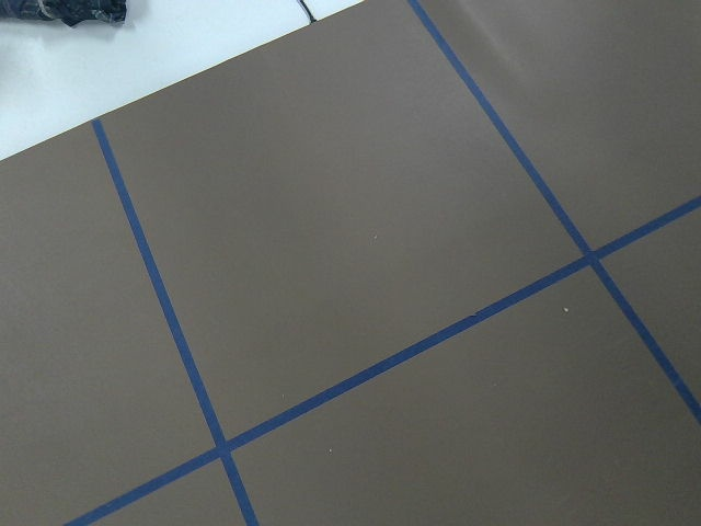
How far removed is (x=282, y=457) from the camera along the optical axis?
47.4cm

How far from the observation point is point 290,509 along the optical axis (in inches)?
18.14

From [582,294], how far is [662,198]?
0.457 feet

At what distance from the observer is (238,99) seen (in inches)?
23.38

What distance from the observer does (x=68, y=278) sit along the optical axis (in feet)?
1.765

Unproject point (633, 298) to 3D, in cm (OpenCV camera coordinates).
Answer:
(27.9, 3.3, 50.0)

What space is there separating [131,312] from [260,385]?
15.5 cm

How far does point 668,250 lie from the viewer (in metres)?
0.512

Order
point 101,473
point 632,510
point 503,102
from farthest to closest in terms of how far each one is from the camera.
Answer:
point 503,102
point 101,473
point 632,510

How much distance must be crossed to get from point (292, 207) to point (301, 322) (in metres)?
0.126

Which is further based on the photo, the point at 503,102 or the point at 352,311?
the point at 503,102

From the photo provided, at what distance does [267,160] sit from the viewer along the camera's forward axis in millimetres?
567

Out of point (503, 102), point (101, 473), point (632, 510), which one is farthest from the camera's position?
point (503, 102)

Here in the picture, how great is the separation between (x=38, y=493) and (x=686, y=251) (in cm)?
67.2

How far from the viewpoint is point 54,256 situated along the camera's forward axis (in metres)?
0.546

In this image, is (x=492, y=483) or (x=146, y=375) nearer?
(x=492, y=483)

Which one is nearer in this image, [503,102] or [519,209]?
[519,209]

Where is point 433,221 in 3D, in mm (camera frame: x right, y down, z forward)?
(87, -46, 535)

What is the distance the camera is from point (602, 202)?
53.1cm

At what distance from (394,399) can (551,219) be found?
246 mm

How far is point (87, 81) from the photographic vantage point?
73.3 cm

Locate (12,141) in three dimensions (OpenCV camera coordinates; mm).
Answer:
(-474, -173, 710)

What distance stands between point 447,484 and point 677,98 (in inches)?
19.09
